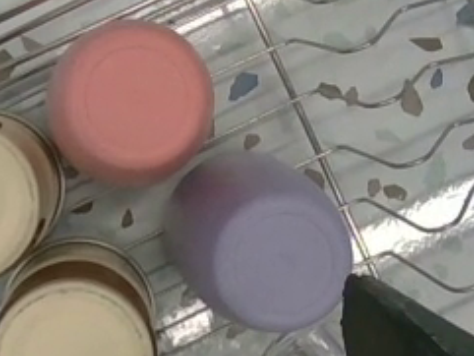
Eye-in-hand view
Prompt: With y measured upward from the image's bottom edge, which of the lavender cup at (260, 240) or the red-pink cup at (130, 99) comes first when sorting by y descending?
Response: the red-pink cup

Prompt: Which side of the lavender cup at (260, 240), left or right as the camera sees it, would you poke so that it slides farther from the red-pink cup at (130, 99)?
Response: left

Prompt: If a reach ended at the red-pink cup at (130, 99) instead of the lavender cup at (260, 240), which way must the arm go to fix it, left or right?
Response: right

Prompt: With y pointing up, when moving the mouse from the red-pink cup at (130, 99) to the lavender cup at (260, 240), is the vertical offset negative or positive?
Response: negative

